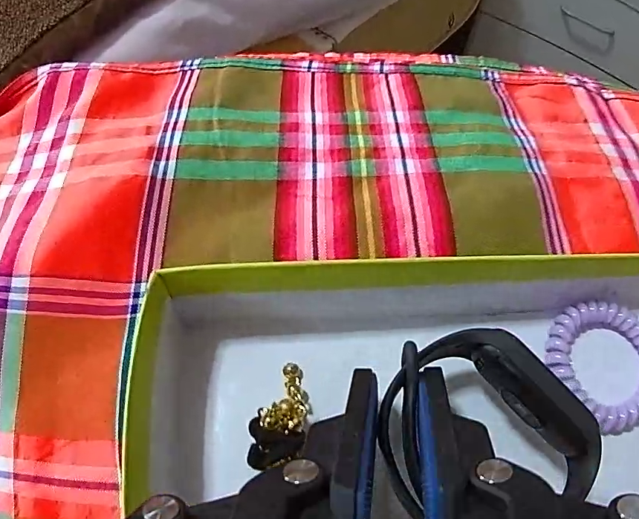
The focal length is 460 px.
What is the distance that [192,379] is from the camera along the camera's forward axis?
135 mm

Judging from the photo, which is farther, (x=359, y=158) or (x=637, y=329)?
(x=359, y=158)

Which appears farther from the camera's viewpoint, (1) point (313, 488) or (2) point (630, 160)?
(2) point (630, 160)

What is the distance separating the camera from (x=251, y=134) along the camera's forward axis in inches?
7.35

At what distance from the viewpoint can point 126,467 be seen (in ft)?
0.31

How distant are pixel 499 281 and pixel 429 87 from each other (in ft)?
0.39

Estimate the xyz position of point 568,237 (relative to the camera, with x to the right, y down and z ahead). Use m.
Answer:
(0.103, -0.010, 0.170)

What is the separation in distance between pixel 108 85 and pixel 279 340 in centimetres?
15.2

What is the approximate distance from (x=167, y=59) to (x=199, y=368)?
267 millimetres

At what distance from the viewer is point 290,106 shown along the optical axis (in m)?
0.20

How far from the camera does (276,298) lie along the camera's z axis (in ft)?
0.44

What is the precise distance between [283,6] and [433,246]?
30.6 cm

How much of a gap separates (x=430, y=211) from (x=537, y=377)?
0.08 m

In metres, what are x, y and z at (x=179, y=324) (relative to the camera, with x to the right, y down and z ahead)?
(-0.043, 0.019, 0.134)

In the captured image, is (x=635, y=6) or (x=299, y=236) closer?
(x=299, y=236)

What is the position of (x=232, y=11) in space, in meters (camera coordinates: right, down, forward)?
(-0.078, -0.202, 0.334)

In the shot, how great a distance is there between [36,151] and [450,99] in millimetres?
201

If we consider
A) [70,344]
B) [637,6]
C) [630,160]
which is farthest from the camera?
[637,6]

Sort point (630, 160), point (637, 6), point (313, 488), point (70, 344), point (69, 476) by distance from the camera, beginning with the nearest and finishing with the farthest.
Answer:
point (313, 488) → point (69, 476) → point (70, 344) → point (630, 160) → point (637, 6)

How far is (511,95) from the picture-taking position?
8.57 inches

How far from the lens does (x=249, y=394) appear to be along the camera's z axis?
0.442ft

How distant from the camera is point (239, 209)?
0.17 meters

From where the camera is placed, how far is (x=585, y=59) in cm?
65.7
